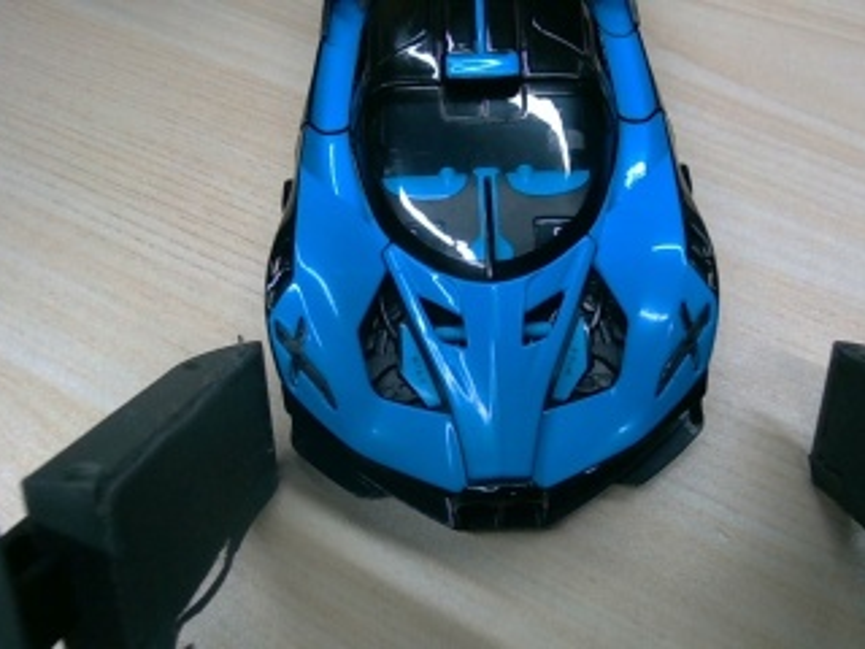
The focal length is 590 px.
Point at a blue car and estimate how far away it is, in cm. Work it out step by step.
Position in the image: (493, 277)
Endpoints: (268, 263), (714, 263)
Size in the image = 714 - 268 = 446 px
Real size ≈ 6.6 cm
Distance from the camera = focal length · real size / size in the image = 590 · 6.6 / 446 = 8.7 cm
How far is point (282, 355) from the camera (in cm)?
8.2
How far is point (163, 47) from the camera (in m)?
0.15
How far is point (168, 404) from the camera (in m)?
0.06
